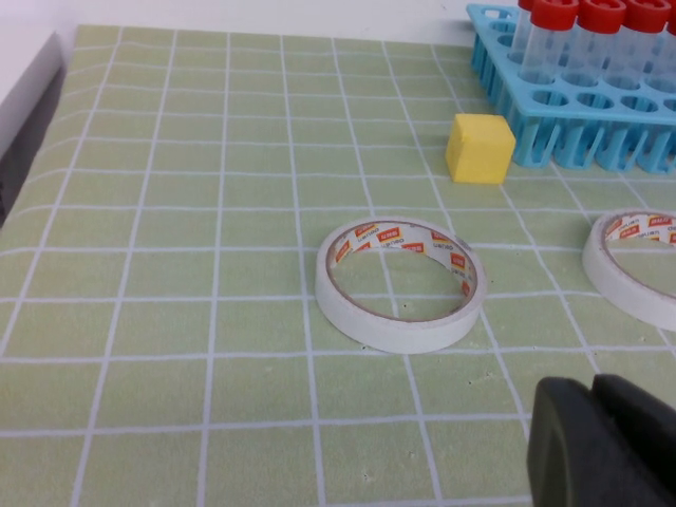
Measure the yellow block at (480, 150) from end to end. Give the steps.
Actual size ≈ 5.1 cm
Opposite edges: (479, 183), (482, 115)
Apparent size = √((482 − 479)² + (183 − 115)²) = 68 px
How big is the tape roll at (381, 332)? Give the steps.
Actual size ≈ 9.9 cm
Opposite edges: (316, 285), (486, 285)
Apparent size = 486 − 316 = 170 px
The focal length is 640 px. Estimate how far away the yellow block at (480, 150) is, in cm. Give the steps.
Depth = focal length × actual size ÷ apparent size = 640 × 5.1 ÷ 68 = 48.0 cm
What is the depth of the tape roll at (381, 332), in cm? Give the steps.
Depth = focal length × actual size ÷ apparent size = 640 × 9.9 ÷ 170 = 37.3 cm
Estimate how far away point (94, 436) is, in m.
0.29
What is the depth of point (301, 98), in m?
0.59
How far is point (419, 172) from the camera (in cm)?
50.6
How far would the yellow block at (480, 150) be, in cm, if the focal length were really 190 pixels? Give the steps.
Depth = focal length × actual size ÷ apparent size = 190 × 5.1 ÷ 68 = 14.2 cm
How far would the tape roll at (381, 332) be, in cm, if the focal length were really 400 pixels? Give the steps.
Depth = focal length × actual size ÷ apparent size = 400 × 9.9 ÷ 170 = 23.3 cm
